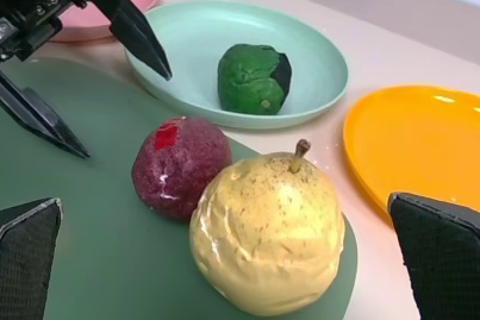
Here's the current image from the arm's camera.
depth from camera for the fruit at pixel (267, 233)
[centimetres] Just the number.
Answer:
19.7
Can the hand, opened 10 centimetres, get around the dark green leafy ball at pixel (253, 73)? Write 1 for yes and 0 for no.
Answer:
1
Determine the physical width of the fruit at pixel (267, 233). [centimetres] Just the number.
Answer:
7.0
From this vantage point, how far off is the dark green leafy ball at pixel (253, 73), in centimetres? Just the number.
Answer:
34.1
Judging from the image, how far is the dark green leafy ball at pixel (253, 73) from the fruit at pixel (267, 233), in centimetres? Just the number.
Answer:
17.6
